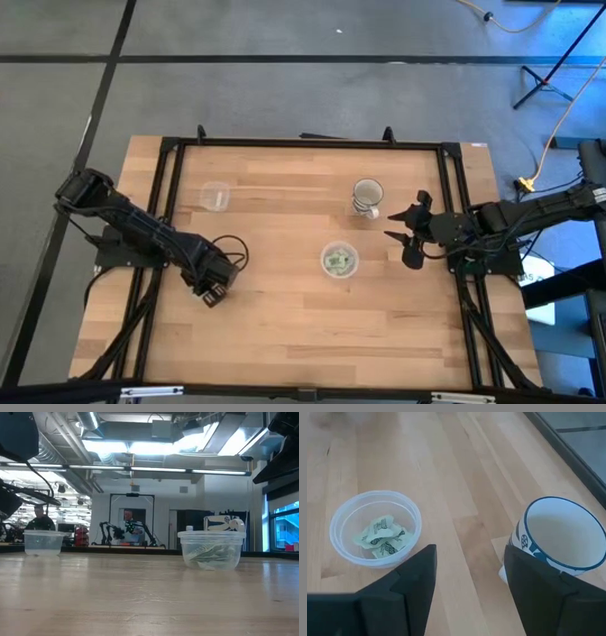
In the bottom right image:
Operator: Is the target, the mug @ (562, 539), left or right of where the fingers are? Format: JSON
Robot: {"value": "right"}
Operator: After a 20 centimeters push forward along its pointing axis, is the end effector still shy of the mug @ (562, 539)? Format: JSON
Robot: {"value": false}
